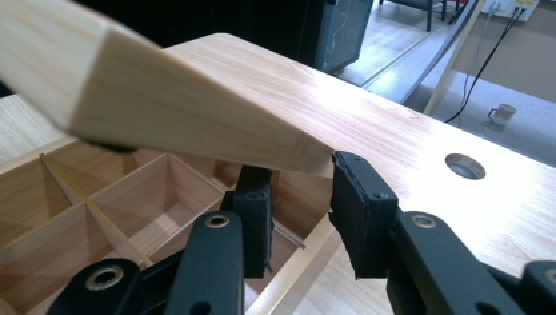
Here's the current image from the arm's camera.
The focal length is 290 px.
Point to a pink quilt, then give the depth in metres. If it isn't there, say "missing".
missing

